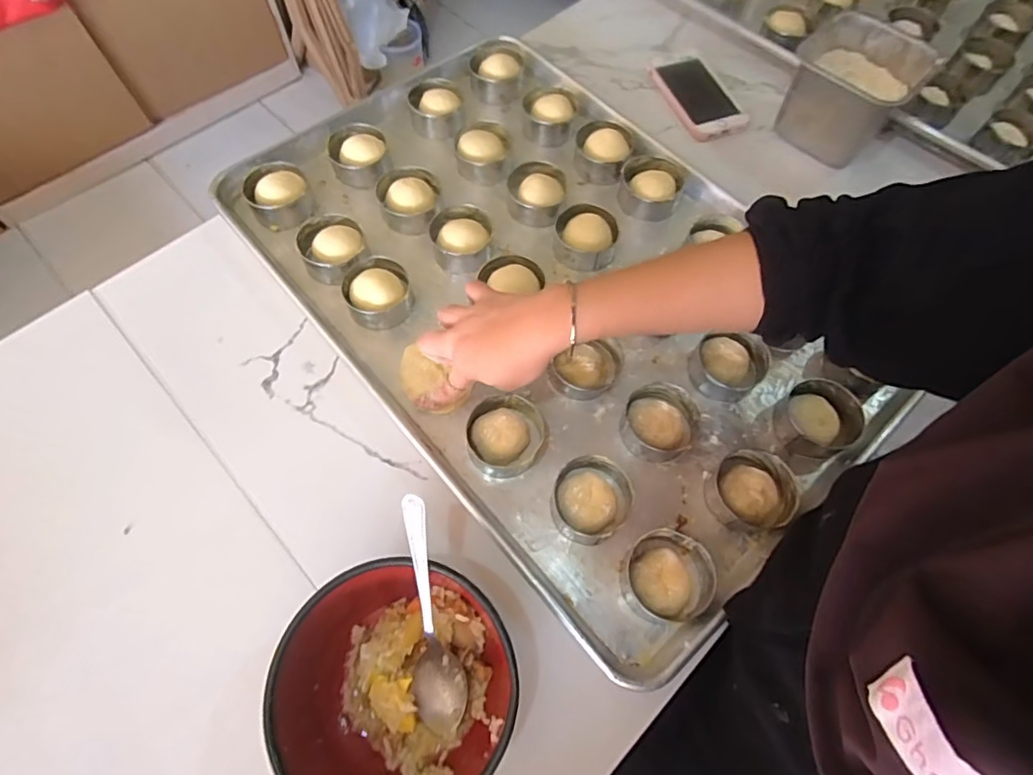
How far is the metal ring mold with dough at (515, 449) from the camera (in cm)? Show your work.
Edge pixels: (506, 394), (506, 479)
Physical size across the view ~ 7.1 cm
Size in the image = 479 - 394 = 85 px
Focal length ~ 540 px
Distance = focal length * physical size / size in the image = 540 * 7.1 / 85 = 45.1 cm
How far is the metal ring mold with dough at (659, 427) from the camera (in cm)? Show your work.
Edge pixels: (621, 421), (699, 421)
Physical size across the view ~ 6.6 cm
Size in the image = 699 - 621 = 78 px
Distance = focal length * physical size / size in the image = 540 * 6.6 / 78 = 45.7 cm
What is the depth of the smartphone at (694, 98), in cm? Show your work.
Edge pixels: (667, 64), (727, 134)
Physical size across the view ~ 10.9 cm
Size in the image = sqrt((727 - 667)**2 + (134 - 64)**2) = 92 px
Distance = focal length * physical size / size in the image = 540 * 10.9 / 92 = 64.0 cm
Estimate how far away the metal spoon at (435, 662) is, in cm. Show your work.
Edge pixels: (423, 501), (437, 734)
Physical size across the view ~ 15.1 cm
Size in the image = sqrt((437 - 423)**2 + (734 - 501)**2) = 233 px
Distance = focal length * physical size / size in the image = 540 * 15.1 / 233 = 35.0 cm
